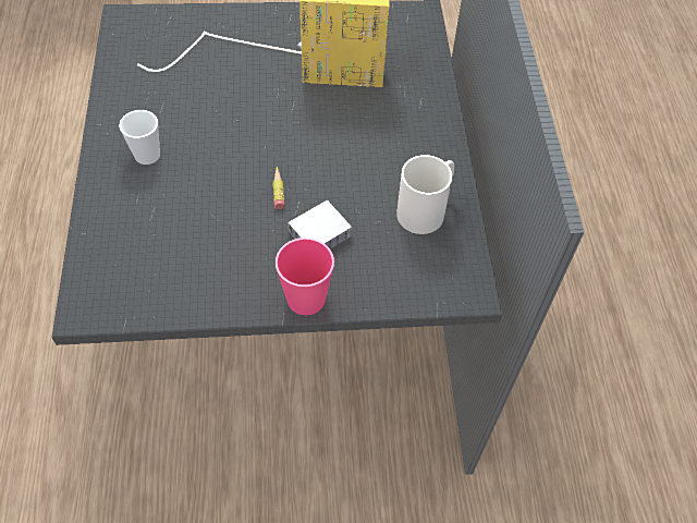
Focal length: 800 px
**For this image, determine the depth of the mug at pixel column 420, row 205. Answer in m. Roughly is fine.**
1.3 metres or so.

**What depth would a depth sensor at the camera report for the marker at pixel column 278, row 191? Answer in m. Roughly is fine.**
About 1.4 metres from the camera.

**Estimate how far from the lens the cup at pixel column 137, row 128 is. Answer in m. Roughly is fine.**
Depth: 1.5 metres.

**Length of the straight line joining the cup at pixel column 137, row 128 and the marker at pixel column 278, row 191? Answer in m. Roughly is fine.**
It comes to 0.3 metres.

